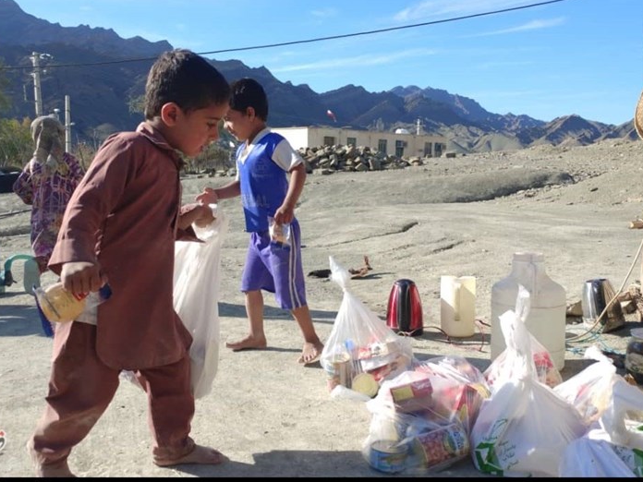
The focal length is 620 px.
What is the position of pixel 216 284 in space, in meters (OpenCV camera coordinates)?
(-0.50, 0.21, 2.97)

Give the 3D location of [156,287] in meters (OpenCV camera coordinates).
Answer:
(-0.62, 0.18, 2.35)

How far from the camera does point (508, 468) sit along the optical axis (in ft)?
7.98

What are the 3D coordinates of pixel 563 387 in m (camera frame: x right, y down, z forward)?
(1.11, 0.67, 2.88)

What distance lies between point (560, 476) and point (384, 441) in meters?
0.70

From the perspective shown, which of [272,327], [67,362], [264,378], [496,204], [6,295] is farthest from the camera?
[496,204]

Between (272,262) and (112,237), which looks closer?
(112,237)

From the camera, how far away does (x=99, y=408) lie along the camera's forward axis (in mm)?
2298

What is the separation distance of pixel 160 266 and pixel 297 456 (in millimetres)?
1040

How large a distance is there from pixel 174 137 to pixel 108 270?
580mm

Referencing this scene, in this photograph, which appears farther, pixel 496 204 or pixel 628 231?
pixel 496 204

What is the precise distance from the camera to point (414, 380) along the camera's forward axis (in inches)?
107

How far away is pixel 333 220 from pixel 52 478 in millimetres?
10543

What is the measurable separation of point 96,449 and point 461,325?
108 inches

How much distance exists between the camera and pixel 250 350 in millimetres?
4260

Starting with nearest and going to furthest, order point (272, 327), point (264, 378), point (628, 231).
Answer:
point (264, 378) → point (272, 327) → point (628, 231)

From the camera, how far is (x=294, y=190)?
3804 mm

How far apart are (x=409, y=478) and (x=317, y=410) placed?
2.79 ft

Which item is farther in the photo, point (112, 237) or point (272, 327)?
point (272, 327)

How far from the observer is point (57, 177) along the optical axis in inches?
183

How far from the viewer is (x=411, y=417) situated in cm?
262

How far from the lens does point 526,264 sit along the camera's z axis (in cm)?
365

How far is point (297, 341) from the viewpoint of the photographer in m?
4.52
